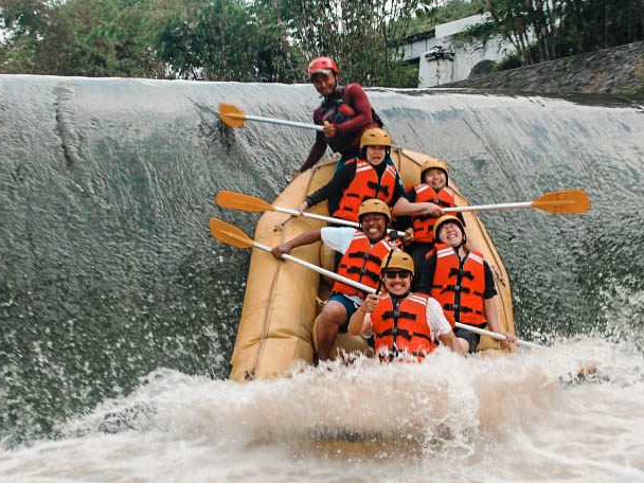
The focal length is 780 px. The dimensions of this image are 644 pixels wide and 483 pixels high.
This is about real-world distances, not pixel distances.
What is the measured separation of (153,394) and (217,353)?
1.33 feet

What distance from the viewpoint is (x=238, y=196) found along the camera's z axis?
13.8ft

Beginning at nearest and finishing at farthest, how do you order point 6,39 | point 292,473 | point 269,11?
point 292,473 < point 269,11 < point 6,39

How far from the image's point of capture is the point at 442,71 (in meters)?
18.0

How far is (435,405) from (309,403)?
0.50m

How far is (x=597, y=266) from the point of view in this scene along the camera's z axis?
492cm

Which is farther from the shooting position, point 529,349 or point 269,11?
point 269,11

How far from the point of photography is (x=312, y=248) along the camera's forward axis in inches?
159

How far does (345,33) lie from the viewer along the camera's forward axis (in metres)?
16.1

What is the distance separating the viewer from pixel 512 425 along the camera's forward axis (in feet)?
10.9

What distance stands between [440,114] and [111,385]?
2820mm

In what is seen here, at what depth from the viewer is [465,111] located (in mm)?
5349

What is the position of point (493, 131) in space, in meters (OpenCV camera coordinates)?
(1.16, -0.74, 5.29)

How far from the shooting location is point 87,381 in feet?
12.2

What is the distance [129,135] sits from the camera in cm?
444

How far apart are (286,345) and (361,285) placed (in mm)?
443

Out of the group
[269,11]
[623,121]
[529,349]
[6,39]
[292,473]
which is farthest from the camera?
[6,39]

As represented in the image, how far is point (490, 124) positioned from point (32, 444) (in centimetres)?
351

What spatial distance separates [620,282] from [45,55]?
16.9 meters

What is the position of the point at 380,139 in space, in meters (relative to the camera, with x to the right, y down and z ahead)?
(0.31, -0.54, 4.10)

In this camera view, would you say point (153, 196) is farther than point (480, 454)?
Yes

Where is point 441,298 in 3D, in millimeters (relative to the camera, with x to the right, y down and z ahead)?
(580, 276, 3794)
